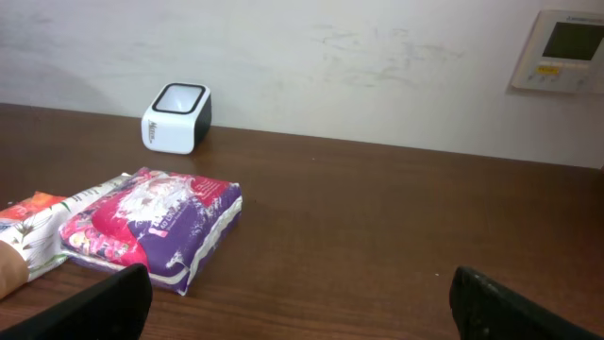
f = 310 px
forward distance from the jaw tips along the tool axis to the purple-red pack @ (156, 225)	6.1 in.
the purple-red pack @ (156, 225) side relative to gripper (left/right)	Left.
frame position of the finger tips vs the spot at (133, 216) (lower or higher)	Lower.
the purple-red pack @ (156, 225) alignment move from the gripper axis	5.1 in to the left, then 3.5 in down.
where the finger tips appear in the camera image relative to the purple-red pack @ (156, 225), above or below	Below.
